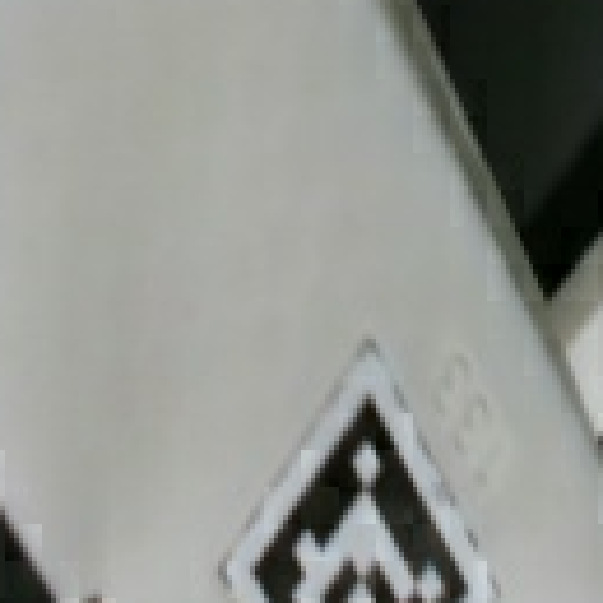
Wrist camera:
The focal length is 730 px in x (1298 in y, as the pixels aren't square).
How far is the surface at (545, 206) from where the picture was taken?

~249 mm

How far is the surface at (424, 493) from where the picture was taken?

~92 mm

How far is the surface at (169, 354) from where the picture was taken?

~93 mm

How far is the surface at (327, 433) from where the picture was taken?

~92 mm

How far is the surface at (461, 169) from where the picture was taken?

~87 mm

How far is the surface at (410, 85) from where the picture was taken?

~85 mm

